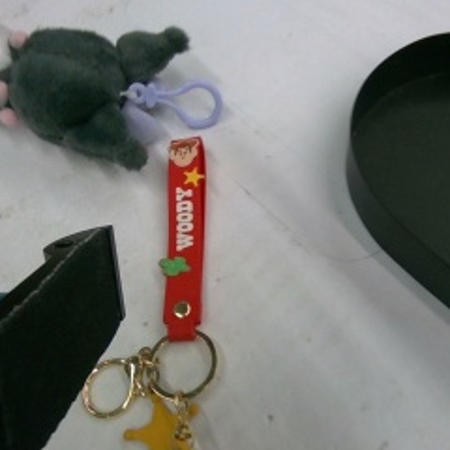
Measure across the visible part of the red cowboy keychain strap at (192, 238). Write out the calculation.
Actual size ≈ 1.6 cm
Edges: (170, 238), (204, 239)
Apparent size = √((204 - 170)² + (239 - 238)²) = 34 px
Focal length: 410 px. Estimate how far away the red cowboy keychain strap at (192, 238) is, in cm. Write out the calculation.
Depth = focal length × actual size / apparent size = 410 × 1.6 / 34 = 19.3 cm
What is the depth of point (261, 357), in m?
0.175
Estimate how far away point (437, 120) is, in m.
0.233
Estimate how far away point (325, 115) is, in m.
0.242
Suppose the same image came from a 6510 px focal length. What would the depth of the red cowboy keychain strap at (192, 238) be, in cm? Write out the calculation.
Depth = focal length × actual size / apparent size = 6510 × 1.6 / 34 = 306.4 cm
